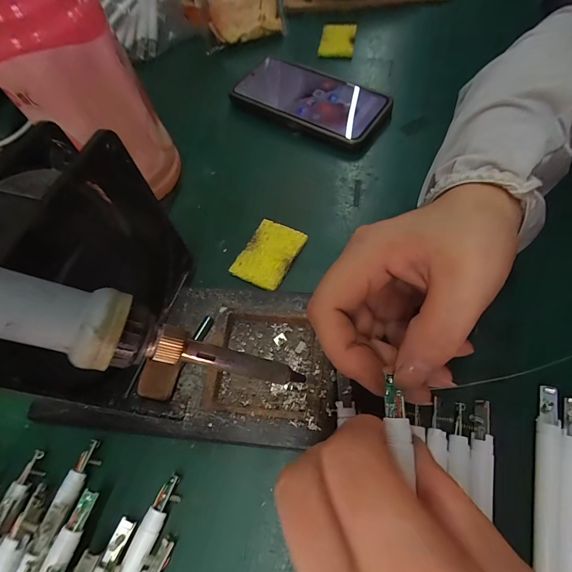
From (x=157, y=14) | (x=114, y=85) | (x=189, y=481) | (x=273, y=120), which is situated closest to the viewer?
(x=189, y=481)

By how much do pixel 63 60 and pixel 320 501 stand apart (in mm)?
261

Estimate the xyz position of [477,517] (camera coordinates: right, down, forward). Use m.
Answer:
(0.066, 0.080, 0.115)

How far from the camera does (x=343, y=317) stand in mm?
144

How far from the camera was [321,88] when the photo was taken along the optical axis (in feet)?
1.095

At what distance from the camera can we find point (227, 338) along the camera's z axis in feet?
0.748

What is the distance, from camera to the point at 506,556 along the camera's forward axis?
0.338ft

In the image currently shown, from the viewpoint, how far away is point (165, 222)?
210 mm

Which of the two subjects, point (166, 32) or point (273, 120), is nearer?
point (273, 120)

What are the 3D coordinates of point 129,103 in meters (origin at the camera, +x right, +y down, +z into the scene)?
(-0.110, -0.129, 0.235)

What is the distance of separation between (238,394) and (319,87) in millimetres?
301

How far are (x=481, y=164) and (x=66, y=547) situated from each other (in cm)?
29.7

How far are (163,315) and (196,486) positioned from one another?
0.111 m

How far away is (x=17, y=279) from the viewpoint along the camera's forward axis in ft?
0.280

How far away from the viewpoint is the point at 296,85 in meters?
0.337

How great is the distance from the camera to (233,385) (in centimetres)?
22.1

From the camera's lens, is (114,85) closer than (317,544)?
No

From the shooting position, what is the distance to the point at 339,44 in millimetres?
371

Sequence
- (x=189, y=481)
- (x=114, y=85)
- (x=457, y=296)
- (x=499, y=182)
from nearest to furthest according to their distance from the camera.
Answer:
(x=457, y=296), (x=499, y=182), (x=189, y=481), (x=114, y=85)

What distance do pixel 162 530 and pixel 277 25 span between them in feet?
1.613

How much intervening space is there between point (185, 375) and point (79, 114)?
0.184 meters

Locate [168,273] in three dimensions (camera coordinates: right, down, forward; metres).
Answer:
(-0.082, -0.009, 0.233)

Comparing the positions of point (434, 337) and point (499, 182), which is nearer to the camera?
point (434, 337)
